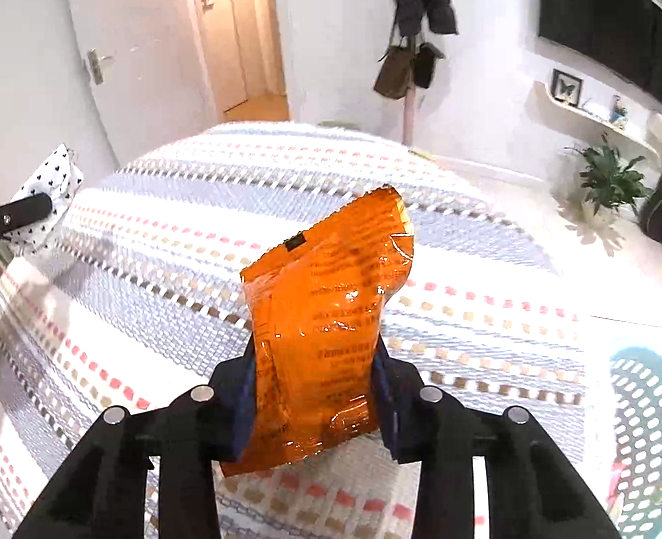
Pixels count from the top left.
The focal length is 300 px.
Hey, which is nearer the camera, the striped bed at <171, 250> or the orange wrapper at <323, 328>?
That's the orange wrapper.

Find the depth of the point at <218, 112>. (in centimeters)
216.2 cm or so.

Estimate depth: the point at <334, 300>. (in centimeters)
About 10.1 cm from the camera.

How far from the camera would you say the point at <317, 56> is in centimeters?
Somewhere near 135.5 cm.

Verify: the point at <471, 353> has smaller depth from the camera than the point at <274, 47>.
yes

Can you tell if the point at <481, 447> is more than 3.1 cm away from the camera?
yes

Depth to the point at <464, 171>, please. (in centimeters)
Close to 160.0 cm.

